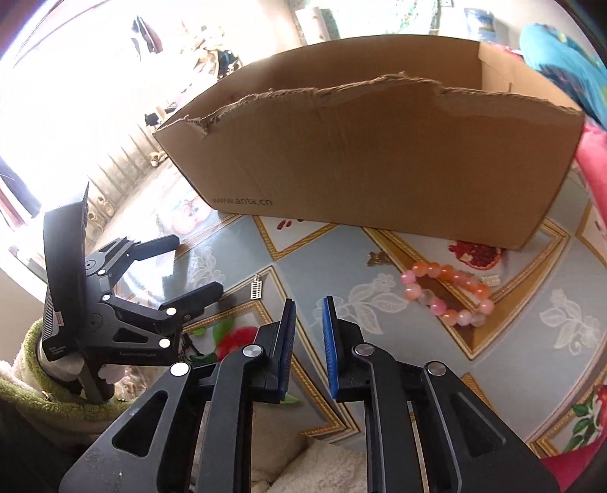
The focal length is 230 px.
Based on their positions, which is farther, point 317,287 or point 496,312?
point 317,287

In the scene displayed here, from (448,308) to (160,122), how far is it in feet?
6.481

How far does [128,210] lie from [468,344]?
2382mm

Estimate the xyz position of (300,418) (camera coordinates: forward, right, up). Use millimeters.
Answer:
(113, -6, -101)

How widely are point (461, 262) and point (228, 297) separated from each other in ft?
0.609

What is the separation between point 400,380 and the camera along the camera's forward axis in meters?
0.060

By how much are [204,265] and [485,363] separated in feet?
0.826

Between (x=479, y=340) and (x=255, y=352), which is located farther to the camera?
(x=479, y=340)

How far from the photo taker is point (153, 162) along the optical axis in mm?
1941

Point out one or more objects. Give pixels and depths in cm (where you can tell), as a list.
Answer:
- small silver pendant (257,290): 18.2 cm
- cardboard box (379,151)

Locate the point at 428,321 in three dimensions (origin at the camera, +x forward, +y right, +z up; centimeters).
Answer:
(12.6, 7.4, -4.4)

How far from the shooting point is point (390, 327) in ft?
0.434

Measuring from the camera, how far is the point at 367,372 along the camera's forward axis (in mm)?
69

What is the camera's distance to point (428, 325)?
0.408 feet

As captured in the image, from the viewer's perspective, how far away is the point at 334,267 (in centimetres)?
17.3

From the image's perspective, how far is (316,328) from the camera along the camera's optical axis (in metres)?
0.147

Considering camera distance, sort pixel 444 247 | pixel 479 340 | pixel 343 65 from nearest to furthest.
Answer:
pixel 479 340 → pixel 444 247 → pixel 343 65

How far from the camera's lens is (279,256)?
19.6 centimetres
